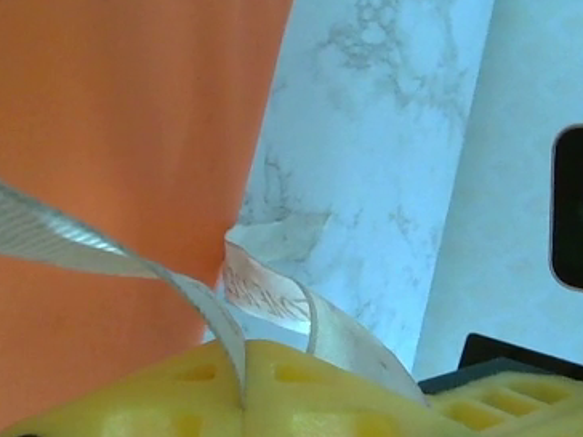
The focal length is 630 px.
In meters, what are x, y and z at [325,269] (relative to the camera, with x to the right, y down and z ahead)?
(0.020, 0.031, 0.385)

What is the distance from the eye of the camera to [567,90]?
0.672 m

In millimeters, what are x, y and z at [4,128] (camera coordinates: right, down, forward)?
(-62, -19, 129)

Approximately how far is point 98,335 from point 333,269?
23.9 centimetres

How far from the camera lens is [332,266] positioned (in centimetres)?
39.3

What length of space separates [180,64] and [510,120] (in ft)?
1.906

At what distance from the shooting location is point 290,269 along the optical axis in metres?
0.338

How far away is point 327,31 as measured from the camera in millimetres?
317

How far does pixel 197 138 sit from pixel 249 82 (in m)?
0.032

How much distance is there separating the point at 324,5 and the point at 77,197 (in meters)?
0.196

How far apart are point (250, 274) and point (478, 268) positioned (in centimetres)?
51.5

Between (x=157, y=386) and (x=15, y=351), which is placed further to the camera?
(x=15, y=351)

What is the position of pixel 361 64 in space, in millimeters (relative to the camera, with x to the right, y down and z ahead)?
(40, -90, 367)

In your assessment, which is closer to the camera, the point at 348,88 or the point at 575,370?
the point at 575,370

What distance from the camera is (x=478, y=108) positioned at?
2.308 feet

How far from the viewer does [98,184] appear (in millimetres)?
158

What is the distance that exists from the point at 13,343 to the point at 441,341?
1.982ft

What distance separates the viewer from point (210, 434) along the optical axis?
6.7 centimetres

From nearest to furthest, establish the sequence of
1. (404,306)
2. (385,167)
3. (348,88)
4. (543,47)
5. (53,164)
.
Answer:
(53,164) < (348,88) < (385,167) < (404,306) < (543,47)

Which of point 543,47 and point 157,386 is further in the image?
point 543,47

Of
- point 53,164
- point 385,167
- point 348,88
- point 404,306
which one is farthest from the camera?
point 404,306

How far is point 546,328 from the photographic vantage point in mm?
656

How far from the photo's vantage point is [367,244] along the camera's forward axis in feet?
1.462
